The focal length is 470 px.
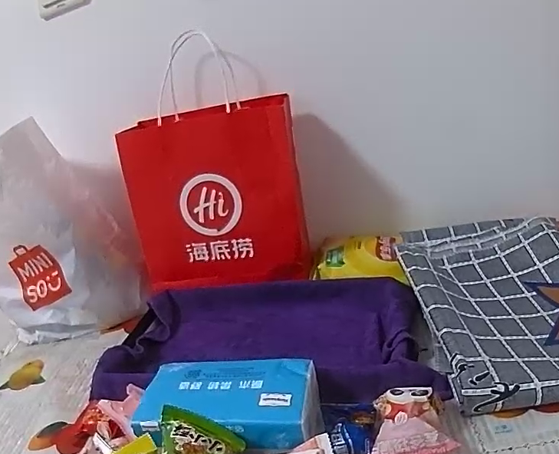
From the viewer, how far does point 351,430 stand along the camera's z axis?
0.367 m

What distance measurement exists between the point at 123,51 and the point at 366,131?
389mm

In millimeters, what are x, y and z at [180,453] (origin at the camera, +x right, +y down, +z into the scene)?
(-78, 159, 312)

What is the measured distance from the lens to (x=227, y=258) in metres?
0.642

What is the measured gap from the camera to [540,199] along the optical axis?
2.223 ft

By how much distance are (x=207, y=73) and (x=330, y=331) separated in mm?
409

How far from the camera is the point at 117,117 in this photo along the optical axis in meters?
0.699

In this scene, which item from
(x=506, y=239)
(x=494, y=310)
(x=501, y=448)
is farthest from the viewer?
(x=506, y=239)

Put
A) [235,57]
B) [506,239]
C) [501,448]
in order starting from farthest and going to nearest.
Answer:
1. [235,57]
2. [506,239]
3. [501,448]

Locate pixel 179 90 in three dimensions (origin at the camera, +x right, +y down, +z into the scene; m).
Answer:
(-0.153, -0.208, 0.679)

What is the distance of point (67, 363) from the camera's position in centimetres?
58.9

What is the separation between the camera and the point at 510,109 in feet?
2.097

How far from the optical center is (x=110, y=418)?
1.400ft

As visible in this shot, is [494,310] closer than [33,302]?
Yes

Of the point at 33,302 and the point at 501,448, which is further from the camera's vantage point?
the point at 33,302

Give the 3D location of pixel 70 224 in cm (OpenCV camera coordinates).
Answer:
(-28.7, -1.8, 60.6)

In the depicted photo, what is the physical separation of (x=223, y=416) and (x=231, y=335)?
22.6 centimetres

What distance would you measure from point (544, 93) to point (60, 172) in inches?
27.76

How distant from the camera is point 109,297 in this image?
65.6 centimetres

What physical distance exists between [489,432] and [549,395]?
0.226 ft

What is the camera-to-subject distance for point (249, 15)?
2.080ft

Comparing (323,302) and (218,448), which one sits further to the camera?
(323,302)

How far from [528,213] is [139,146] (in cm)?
58.8
